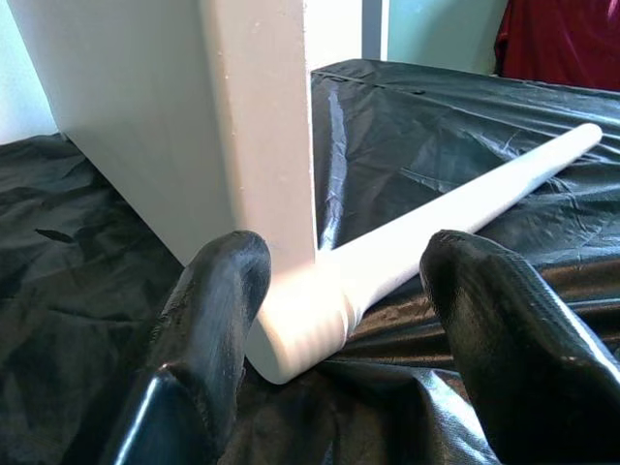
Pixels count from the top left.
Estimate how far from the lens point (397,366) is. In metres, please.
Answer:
The camera is 0.187 metres from point (397,366).
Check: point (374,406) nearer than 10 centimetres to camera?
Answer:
No.
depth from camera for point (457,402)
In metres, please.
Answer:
The camera is 0.167 metres from point (457,402).
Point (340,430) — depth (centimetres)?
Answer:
Roughly 16.7 centimetres.
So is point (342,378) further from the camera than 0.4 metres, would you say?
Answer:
No.
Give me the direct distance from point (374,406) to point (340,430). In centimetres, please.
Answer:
The distance is about 1.8 centimetres.
